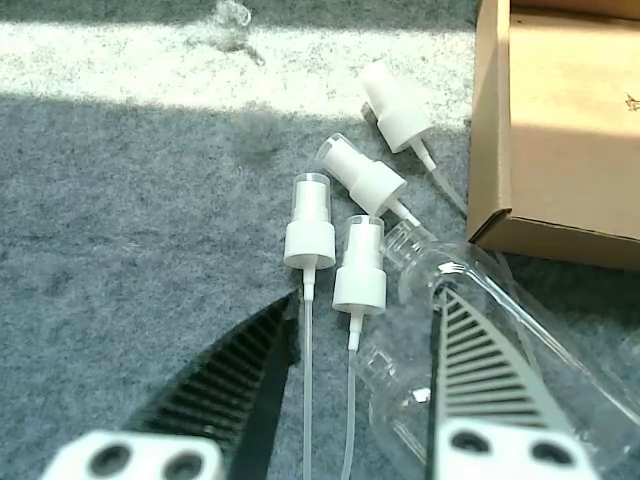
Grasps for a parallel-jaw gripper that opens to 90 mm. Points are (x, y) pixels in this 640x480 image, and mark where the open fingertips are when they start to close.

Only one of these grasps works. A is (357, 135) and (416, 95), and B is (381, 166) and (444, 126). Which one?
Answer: A

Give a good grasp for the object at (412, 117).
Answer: [[358, 132], [423, 104]]

